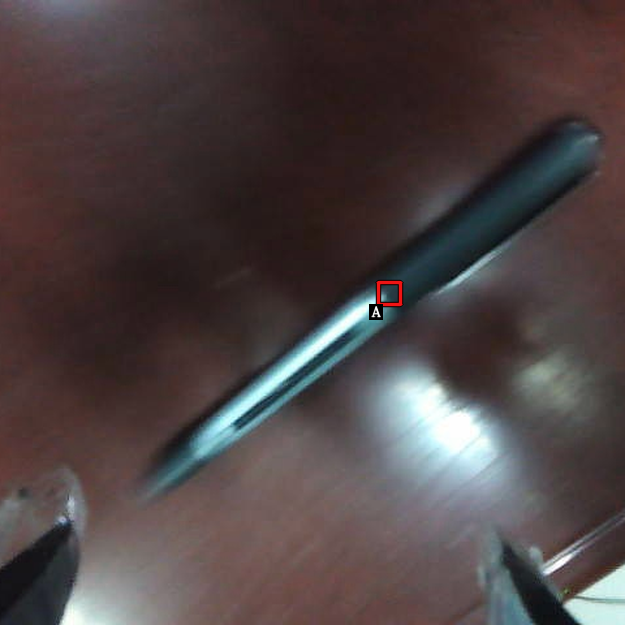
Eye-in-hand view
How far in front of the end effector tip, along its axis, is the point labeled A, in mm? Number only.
67
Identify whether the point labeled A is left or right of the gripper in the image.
right
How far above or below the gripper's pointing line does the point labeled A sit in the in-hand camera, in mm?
12 up
